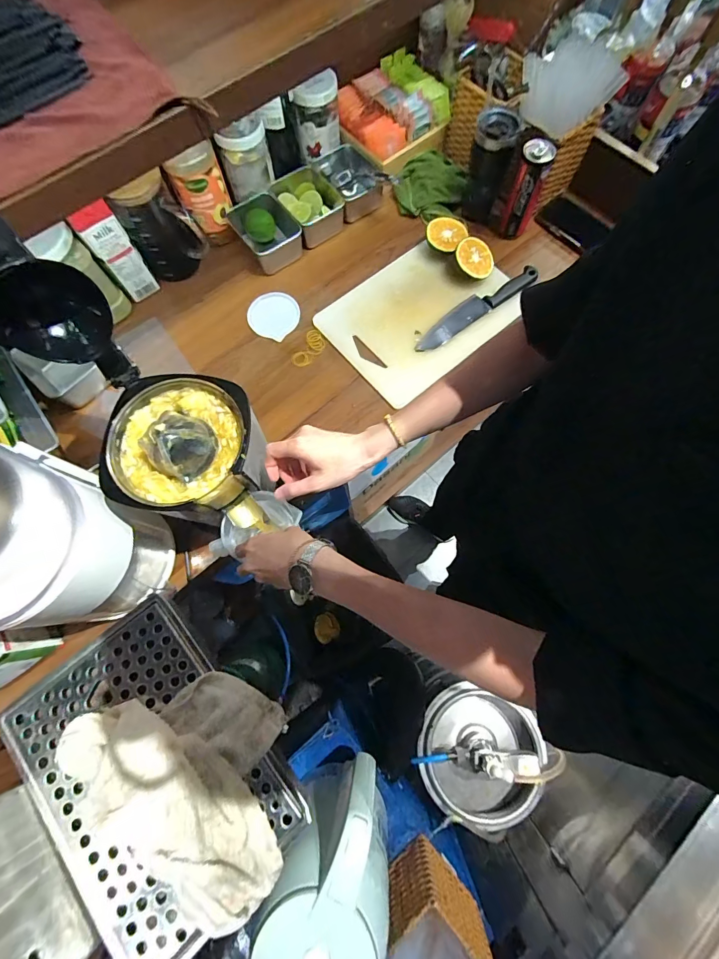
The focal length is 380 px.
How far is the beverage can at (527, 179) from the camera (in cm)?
70.8
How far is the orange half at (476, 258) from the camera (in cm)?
72.1
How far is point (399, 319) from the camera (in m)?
0.699
